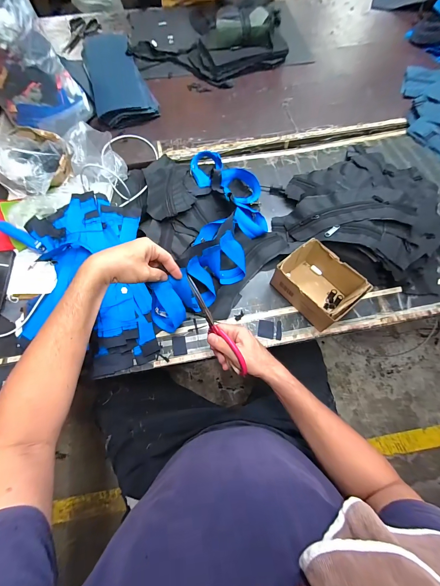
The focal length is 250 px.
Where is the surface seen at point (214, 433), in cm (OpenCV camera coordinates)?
(-1.1, 24.1, 41.9)

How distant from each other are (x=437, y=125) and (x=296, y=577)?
1.102m

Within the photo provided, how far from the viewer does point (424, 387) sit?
3.957 feet

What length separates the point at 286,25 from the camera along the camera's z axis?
1099 millimetres

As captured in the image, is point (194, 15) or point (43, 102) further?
point (194, 15)

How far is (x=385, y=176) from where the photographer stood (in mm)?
652

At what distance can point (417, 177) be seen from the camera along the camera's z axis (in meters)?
0.755

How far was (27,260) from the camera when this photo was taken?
615 mm

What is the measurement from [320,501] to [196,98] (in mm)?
1104

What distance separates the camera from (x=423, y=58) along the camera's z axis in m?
0.963

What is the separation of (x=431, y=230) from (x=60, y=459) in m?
1.574

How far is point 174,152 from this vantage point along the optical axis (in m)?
0.779

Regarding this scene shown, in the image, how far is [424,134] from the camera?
0.807 m

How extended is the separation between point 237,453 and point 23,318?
21.03 inches

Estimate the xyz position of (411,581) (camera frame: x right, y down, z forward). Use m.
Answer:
(0.133, 0.202, 0.174)

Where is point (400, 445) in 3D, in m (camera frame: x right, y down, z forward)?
(0.779, 0.670, 1.107)

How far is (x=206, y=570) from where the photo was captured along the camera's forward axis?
211 mm

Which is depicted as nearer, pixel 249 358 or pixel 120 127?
pixel 249 358

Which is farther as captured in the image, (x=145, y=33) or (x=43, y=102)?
(x=145, y=33)

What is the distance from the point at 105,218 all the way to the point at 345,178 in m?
0.607

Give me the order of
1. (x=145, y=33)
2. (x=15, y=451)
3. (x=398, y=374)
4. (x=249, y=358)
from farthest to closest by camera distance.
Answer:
(x=398, y=374) > (x=145, y=33) > (x=249, y=358) > (x=15, y=451)

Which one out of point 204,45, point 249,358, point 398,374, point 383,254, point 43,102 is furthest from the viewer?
point 398,374

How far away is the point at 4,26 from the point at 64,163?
267 millimetres
